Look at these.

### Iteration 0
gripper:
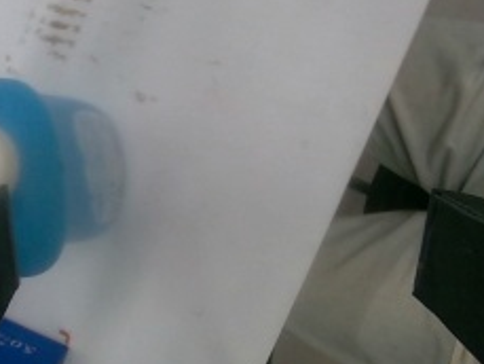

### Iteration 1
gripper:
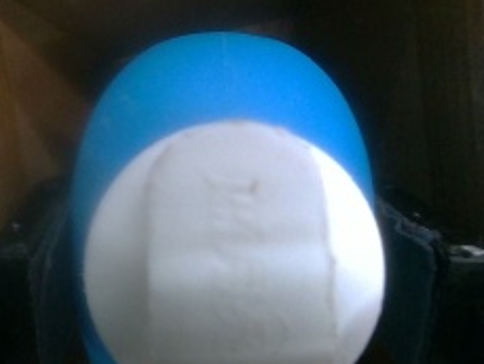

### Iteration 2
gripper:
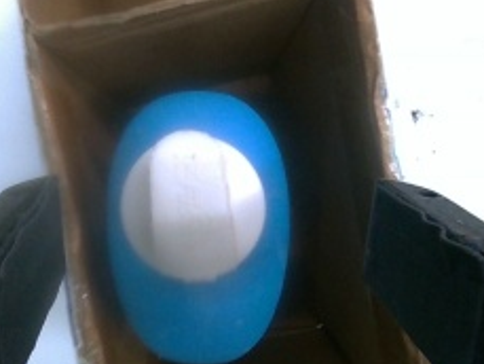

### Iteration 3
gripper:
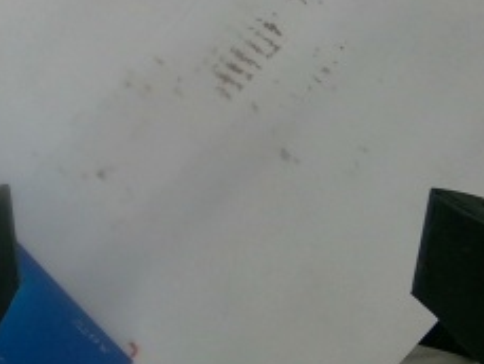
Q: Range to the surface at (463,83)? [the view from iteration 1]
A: It's 9.0 cm away.
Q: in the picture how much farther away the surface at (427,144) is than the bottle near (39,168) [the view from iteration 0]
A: 33.8 cm, approximately.
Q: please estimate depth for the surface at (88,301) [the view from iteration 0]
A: It's 33.1 cm away.
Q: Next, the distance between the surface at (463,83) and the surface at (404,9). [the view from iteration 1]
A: It's about 2.7 cm.
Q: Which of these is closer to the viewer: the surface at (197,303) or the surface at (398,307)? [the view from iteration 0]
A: The surface at (197,303), I think.
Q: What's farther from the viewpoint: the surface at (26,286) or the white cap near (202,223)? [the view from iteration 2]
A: The white cap near (202,223) is the farther one.
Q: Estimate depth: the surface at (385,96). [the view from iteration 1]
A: About 12.4 cm from the camera.
